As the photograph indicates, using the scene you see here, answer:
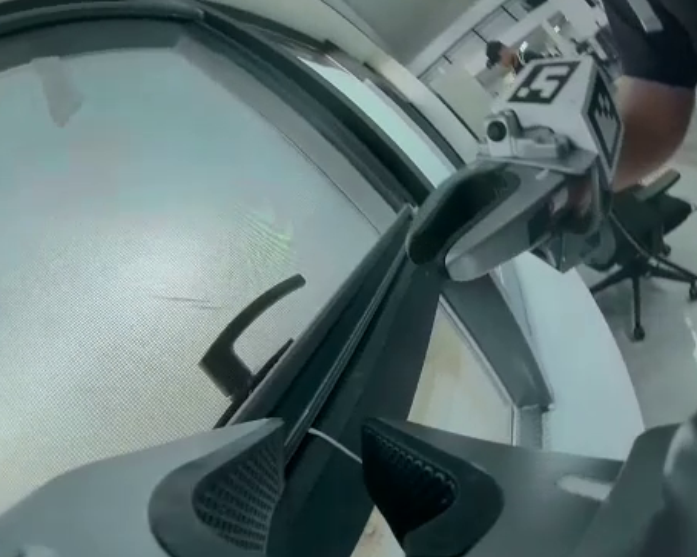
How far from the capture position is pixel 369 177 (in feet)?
1.342

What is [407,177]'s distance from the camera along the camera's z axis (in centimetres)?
41.5

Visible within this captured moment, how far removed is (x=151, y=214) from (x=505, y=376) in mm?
807

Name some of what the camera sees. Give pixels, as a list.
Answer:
- bar [352, 333]

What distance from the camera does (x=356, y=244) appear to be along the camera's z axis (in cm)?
36.6

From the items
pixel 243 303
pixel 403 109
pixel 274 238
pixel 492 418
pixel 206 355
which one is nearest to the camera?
pixel 206 355

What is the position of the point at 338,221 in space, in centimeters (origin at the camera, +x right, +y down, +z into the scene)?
(-1.5, -9.1, 36.6)

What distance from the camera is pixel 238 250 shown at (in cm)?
22.0

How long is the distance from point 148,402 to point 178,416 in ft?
0.079

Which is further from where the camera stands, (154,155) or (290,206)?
(290,206)

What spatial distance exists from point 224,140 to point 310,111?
0.181 meters

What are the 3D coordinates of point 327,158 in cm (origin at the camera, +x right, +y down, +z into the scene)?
(-3.4, -22.4, 41.1)

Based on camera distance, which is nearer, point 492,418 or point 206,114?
point 206,114

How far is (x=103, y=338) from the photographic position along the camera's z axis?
0.106m

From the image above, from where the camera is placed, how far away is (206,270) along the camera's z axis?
0.612 ft

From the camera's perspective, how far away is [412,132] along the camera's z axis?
1.600 m

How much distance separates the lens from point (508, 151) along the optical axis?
15.0 centimetres

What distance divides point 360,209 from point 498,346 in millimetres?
472
